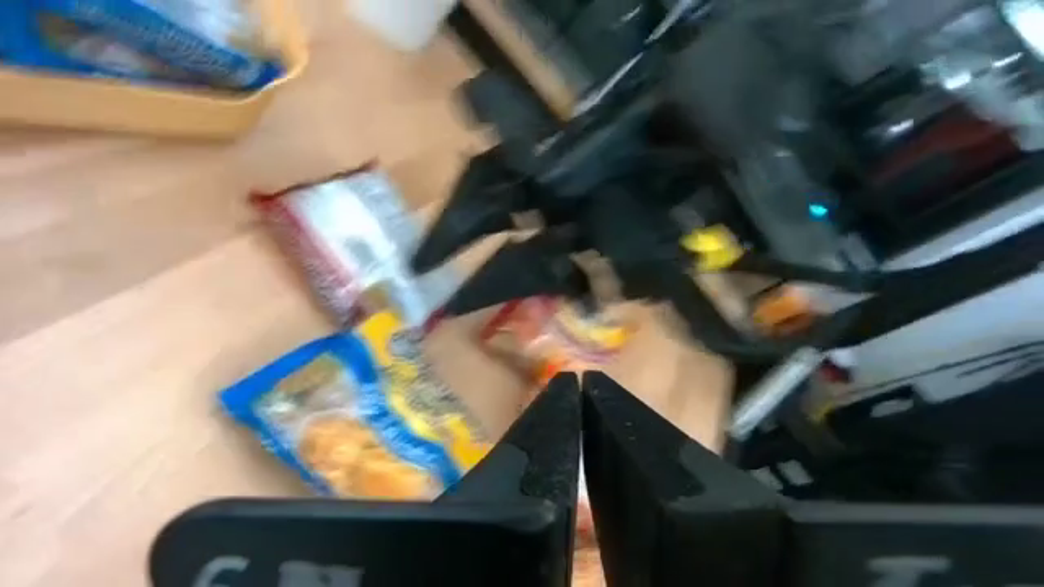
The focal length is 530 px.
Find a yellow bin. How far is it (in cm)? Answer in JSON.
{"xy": [53, 100], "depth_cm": 27.4}
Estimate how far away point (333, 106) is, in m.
0.470
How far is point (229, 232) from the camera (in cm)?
34.6
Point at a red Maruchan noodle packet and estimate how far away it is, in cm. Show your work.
Location: (346, 227)
Edge pixels: (314, 181), (413, 327)
Size in the image = sqrt((413 - 314)^2 + (327 - 181)^2) = 176 px
Actual size ≈ 12.5 cm
Depth = focal length * actual size / size in the image = 530 * 12.5 / 176 = 37.6 cm
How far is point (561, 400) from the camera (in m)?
0.089
